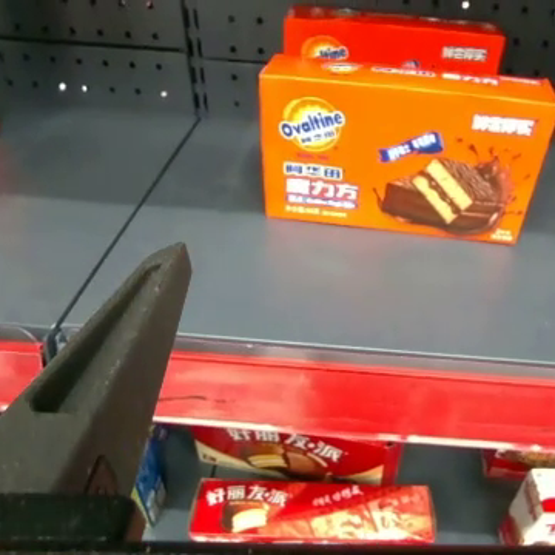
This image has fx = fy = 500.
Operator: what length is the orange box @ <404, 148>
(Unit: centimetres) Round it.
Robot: 15
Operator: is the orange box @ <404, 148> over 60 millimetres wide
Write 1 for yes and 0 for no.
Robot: 1
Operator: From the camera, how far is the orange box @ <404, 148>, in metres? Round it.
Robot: 0.28
